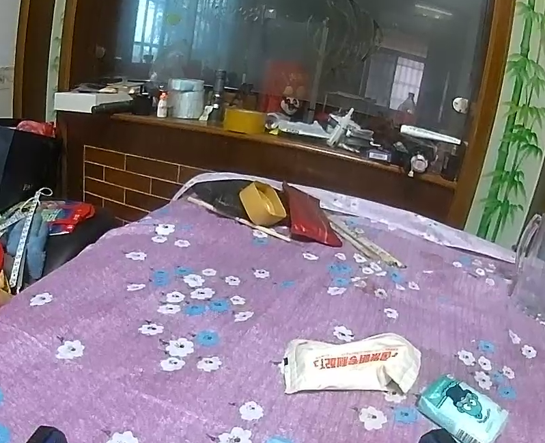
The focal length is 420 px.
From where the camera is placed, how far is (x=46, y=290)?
377mm

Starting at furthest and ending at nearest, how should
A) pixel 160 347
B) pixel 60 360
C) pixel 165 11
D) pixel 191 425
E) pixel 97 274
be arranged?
pixel 165 11 → pixel 97 274 → pixel 160 347 → pixel 60 360 → pixel 191 425

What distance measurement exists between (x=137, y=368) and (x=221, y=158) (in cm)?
81.5

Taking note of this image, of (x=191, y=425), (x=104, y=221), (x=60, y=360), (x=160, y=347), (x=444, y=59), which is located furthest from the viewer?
(x=104, y=221)

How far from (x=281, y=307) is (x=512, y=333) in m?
0.32

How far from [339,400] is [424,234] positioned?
538 mm

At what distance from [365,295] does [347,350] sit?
0.18 metres

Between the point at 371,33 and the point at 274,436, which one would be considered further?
the point at 371,33

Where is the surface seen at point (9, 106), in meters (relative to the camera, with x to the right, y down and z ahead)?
(-1.093, -0.551, 1.503)

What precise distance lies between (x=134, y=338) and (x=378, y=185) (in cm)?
76.1

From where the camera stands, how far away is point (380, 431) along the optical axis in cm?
28.4

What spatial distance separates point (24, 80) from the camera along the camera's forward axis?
1.30 metres

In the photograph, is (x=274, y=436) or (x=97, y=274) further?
(x=97, y=274)

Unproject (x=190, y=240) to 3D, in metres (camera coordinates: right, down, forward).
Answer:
(-0.108, 0.024, 0.551)

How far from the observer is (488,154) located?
3.434 ft

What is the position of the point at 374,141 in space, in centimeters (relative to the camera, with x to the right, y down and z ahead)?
(25.5, -20.8, 102.4)

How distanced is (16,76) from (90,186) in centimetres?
56.5

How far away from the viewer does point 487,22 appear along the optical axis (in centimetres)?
87.6

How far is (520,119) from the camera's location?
3.250ft

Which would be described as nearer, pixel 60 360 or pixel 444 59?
pixel 60 360

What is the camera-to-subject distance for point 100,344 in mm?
324

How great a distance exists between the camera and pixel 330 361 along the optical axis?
1.052 feet

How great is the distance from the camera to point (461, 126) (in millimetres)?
1043
